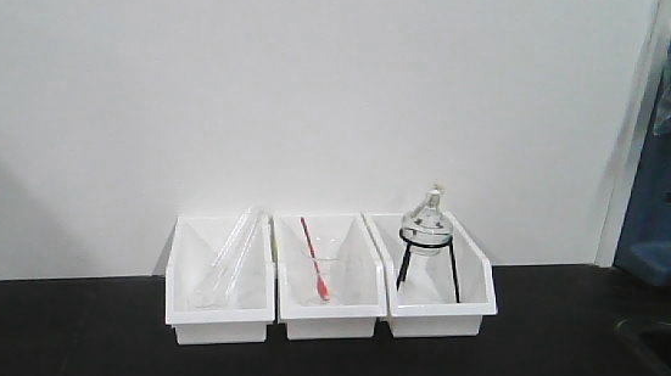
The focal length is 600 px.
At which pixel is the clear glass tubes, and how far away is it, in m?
(225, 253), 1.034 m
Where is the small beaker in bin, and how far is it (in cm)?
(324, 273), 99.7 cm
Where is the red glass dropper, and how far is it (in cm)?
(322, 285), 98.4 cm
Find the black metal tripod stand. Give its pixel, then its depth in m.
(403, 269), 1.051 m
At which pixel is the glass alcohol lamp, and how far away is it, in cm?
(428, 222), 91.7 cm
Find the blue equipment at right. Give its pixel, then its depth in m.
(643, 256), 1.044 m
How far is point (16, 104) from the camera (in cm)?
93.8
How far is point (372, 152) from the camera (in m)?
0.994
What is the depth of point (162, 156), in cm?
97.5
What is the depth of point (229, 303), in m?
0.975
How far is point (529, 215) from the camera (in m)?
1.078
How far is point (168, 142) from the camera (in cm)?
96.8
